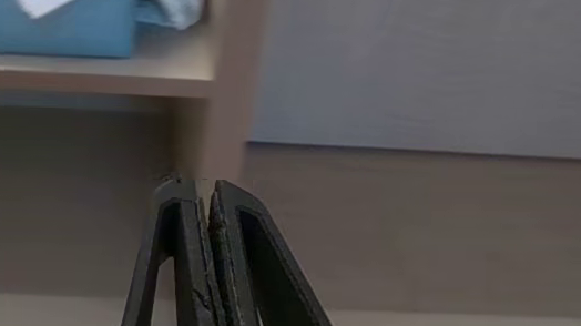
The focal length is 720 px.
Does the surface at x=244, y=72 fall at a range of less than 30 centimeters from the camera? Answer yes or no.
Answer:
No
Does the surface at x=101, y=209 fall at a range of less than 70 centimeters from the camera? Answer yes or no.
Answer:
No
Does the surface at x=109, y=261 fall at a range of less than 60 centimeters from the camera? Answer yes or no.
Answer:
No
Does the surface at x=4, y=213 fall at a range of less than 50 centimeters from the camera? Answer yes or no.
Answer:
No
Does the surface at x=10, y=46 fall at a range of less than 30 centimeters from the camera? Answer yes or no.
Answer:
No
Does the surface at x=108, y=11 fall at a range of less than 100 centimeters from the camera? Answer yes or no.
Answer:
Yes
